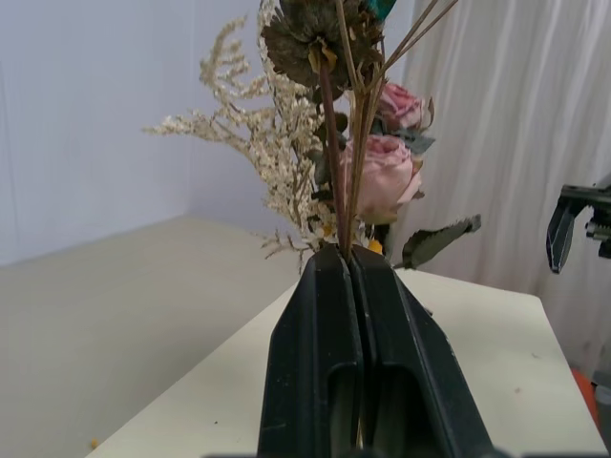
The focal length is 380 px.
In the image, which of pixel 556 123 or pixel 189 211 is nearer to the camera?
pixel 189 211

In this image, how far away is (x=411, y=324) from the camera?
0.067m

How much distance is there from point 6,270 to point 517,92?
59.73 inches

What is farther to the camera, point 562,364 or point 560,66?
point 560,66

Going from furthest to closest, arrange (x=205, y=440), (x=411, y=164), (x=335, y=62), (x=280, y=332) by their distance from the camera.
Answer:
(x=205, y=440) > (x=411, y=164) > (x=335, y=62) > (x=280, y=332)

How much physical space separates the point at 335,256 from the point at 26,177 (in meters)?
0.656

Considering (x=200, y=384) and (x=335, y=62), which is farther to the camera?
(x=200, y=384)

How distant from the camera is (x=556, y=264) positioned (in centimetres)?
29.8

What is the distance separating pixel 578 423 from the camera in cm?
36.8

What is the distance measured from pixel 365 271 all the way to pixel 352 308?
11 mm

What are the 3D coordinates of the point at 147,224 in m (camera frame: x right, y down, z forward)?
(-0.346, -0.015, 0.818)

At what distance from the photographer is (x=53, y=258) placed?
0.623m

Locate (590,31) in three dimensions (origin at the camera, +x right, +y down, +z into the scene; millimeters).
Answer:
(904, -637, 1180)

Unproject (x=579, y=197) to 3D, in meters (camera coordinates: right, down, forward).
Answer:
(0.207, -0.025, 0.281)

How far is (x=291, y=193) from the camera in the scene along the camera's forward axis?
182 mm

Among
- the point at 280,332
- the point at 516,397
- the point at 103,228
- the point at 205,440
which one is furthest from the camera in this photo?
the point at 103,228

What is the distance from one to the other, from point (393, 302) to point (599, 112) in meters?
1.545

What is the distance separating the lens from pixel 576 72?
1.215m

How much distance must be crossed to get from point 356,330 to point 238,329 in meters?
0.424

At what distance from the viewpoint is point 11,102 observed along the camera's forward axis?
0.530 meters

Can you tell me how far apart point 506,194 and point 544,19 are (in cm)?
59.3

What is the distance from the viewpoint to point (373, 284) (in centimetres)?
7.5

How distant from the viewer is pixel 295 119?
164 millimetres
